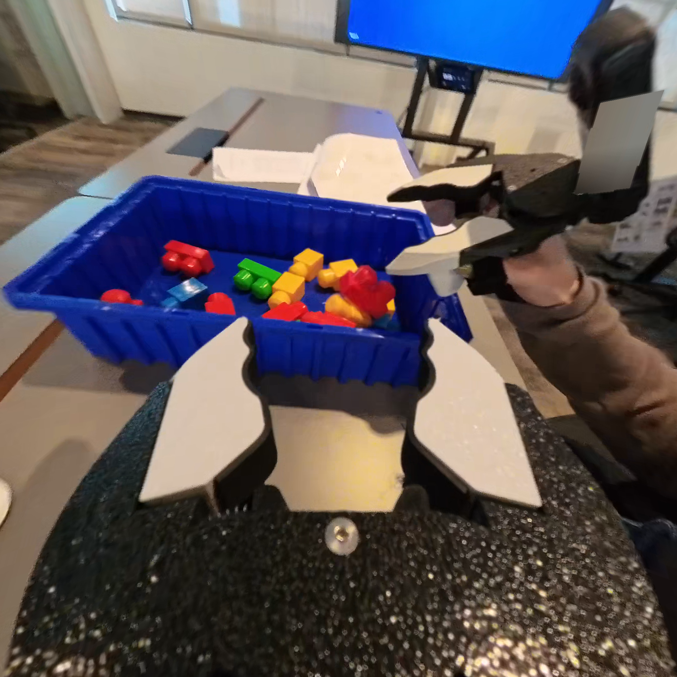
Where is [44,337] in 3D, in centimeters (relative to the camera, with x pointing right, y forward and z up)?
(-34.3, 33.2, 0.1)

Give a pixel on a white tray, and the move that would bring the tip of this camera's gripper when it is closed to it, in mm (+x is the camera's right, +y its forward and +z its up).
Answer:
(359, 165), offset (52, 567, 425)

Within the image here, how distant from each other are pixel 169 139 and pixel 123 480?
1.025 metres

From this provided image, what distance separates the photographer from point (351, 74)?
2.941 meters

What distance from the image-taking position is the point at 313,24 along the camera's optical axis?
2742 millimetres

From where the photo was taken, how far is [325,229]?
0.452m

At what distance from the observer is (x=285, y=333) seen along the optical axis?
27.2cm

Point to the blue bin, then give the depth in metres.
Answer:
[330,352], 0.297 metres

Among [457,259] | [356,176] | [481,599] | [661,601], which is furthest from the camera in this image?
[356,176]

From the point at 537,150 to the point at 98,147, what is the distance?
4.610 metres

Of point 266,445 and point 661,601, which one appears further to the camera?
point 661,601

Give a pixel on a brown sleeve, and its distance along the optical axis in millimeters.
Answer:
(601, 366), 279 millimeters

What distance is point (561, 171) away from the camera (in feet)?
0.695

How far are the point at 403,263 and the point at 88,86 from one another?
4.259m

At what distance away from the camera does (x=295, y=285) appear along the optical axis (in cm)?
38.7

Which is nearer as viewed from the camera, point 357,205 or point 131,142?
point 357,205

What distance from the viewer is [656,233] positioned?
1.785 m

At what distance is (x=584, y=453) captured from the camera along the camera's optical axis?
384mm

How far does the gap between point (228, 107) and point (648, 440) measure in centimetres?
146.3

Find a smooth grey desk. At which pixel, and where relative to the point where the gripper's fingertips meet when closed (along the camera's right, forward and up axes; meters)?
(66, 421), offset (-0.264, 0.131, -0.089)

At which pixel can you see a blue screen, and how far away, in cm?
(465, 29), 181.9 cm

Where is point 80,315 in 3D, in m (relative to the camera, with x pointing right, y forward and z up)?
(-0.236, 0.260, 0.021)
